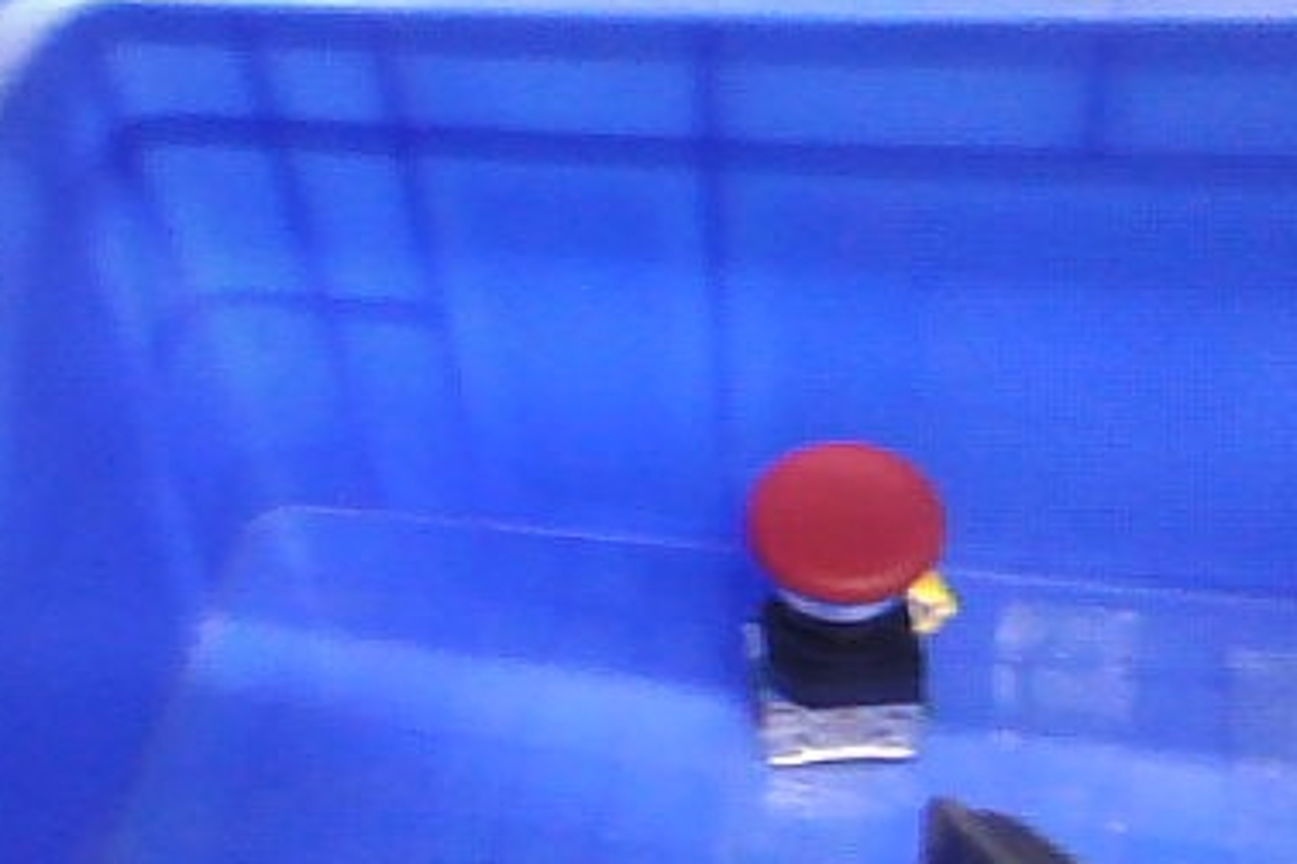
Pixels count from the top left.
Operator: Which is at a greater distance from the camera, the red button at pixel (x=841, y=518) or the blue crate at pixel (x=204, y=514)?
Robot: blue crate
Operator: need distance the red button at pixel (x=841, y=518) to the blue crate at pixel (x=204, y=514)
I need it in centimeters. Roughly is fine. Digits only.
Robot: 16
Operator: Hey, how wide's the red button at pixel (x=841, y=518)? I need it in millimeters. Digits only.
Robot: 36
